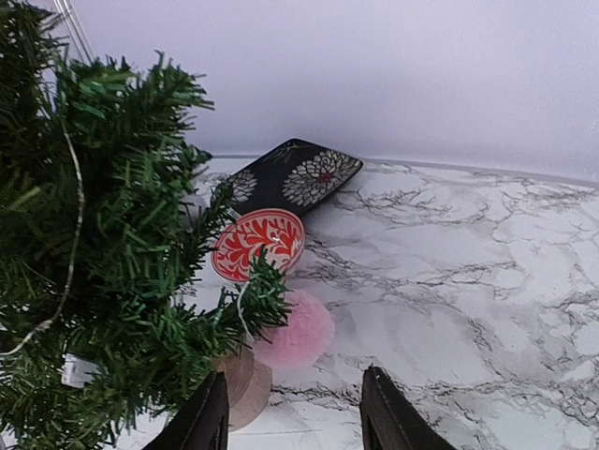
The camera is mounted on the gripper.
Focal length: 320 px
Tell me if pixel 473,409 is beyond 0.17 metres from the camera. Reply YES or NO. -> YES
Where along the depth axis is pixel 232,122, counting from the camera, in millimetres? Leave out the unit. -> 661
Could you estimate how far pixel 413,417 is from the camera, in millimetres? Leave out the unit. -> 64
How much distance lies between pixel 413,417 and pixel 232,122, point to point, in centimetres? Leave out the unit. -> 67.0
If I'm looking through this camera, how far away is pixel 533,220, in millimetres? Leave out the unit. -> 343
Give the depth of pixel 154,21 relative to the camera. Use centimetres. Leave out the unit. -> 55.3
